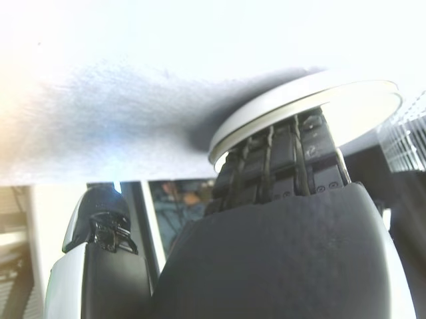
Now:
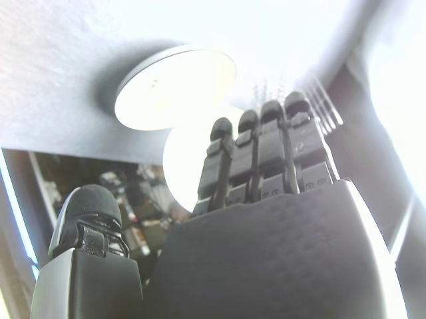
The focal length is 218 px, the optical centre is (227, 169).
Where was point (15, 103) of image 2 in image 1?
[101, 153]
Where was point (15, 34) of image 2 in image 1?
[78, 96]
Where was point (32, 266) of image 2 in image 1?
hidden
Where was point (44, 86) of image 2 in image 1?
[129, 137]
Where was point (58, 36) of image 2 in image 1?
[134, 88]
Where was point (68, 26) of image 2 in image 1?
[145, 75]
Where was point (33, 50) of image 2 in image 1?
[106, 108]
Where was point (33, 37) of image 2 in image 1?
[102, 95]
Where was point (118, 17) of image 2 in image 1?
[217, 50]
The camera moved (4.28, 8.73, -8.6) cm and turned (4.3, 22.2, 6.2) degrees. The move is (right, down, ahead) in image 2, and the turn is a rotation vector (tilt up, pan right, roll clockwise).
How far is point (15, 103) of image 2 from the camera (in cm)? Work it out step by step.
Same point in image 1: (101, 153)
Lens distortion: too large to triangulate
Depth ≈ 23.2 cm
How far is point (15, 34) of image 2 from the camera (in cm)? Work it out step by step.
Same point in image 1: (78, 96)
Lens distortion: too large to triangulate
Depth ≈ 16.9 cm
